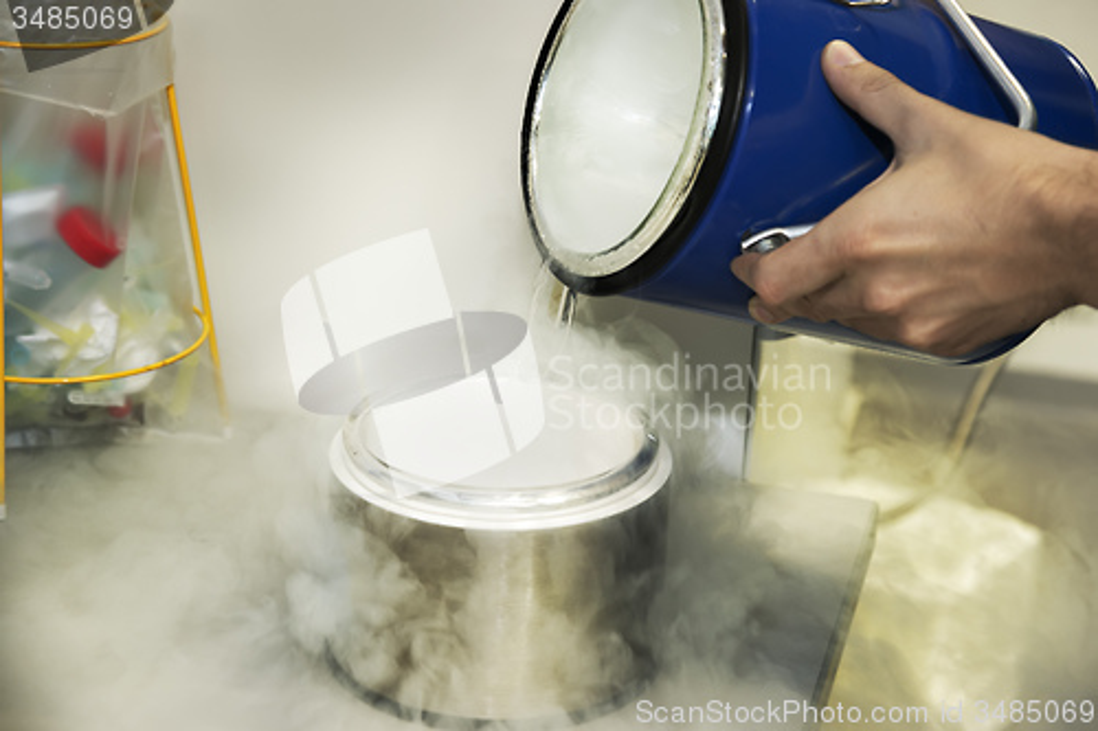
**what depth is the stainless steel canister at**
910 millimeters.

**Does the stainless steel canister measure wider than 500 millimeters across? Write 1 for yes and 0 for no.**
0

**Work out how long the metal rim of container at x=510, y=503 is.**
180 millimeters.

